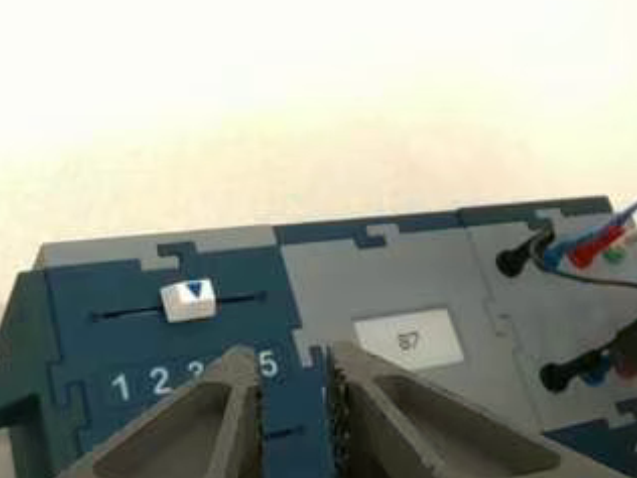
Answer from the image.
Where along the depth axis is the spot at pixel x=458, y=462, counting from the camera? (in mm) about 94 mm
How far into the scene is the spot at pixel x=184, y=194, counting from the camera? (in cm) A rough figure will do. about 43 cm
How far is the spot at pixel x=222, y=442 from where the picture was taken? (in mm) about 99 mm
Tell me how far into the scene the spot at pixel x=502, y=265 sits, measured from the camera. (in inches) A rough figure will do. about 16 in
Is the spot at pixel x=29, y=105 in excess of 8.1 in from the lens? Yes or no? yes
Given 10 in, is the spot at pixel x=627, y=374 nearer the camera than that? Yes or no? no
